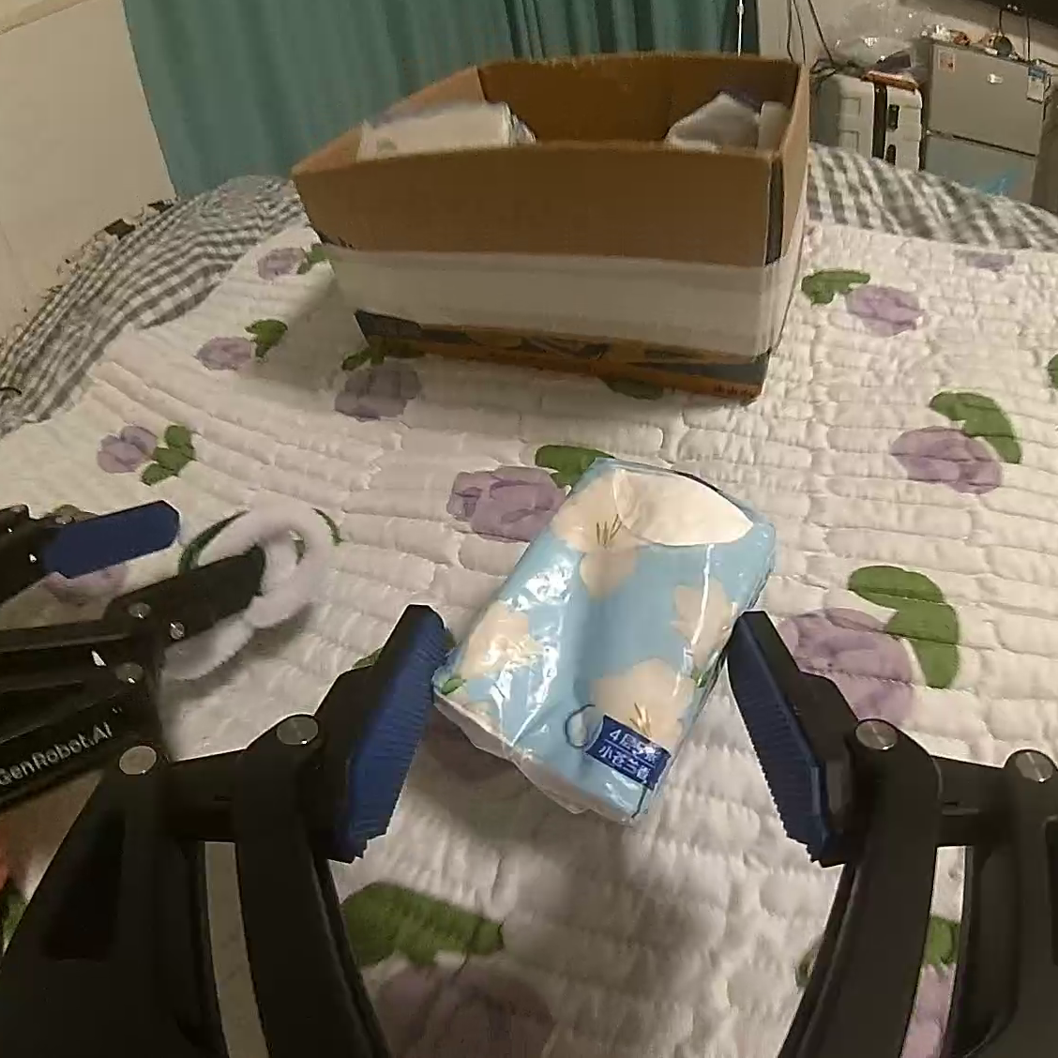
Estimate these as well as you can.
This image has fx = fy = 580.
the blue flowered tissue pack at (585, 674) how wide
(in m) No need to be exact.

Looks like 0.05 metres.

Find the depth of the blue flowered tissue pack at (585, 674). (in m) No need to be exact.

It's 0.11 metres away.

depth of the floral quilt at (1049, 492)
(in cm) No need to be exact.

That's 18 centimetres.

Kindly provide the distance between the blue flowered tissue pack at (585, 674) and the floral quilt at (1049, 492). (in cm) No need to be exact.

I'd say 21 centimetres.

